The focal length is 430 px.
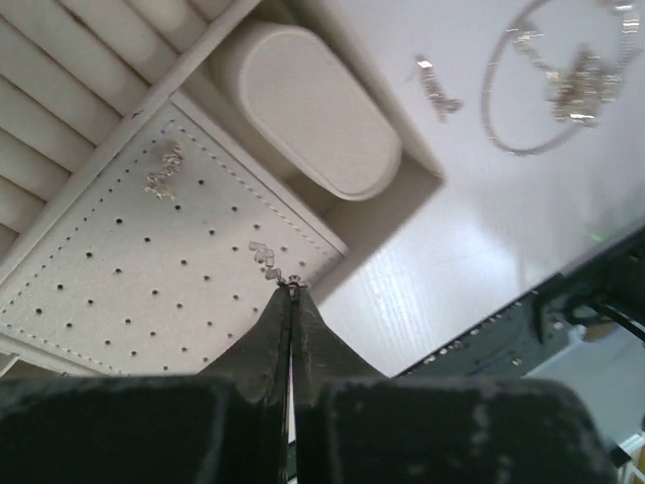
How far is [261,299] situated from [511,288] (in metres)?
0.285

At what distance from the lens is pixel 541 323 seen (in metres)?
0.423

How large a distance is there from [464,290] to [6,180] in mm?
327

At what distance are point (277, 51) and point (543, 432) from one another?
0.122 metres

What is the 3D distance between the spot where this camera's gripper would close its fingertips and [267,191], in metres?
0.040

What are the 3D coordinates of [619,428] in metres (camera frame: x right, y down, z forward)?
(0.460, 0.289, 0.695)

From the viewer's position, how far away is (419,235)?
12.34 inches

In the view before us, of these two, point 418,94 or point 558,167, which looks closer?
point 418,94

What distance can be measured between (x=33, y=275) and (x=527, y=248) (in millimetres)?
357

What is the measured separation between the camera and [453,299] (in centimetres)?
36.7

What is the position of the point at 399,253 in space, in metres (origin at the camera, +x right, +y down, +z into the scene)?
(0.055, 0.008, 0.315)

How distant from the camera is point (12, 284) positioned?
0.457 ft

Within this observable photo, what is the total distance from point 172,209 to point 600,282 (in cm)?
42.0

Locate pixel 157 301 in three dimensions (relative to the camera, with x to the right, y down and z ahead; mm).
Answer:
(-65, 23, 165)

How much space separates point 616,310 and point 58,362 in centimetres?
46.0

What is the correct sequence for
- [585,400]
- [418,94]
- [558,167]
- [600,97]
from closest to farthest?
[418,94] < [600,97] < [558,167] < [585,400]

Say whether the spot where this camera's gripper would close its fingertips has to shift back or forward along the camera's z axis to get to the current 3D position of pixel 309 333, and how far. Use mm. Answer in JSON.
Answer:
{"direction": "back", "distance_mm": 49}

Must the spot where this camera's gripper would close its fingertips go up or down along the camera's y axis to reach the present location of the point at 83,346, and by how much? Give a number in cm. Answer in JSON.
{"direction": "down", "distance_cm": 2.2}

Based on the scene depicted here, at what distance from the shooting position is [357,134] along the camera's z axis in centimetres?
15.3

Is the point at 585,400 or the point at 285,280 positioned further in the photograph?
the point at 585,400

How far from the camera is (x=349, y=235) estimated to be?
19.2 centimetres

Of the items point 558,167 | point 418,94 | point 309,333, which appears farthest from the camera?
point 558,167

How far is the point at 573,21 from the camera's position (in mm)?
275

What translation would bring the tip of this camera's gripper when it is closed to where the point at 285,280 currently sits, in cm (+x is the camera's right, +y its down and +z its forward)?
(-0.5, -0.2, 3.6)

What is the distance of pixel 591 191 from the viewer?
370mm

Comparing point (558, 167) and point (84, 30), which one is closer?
point (84, 30)

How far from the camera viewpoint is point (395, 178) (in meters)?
0.188
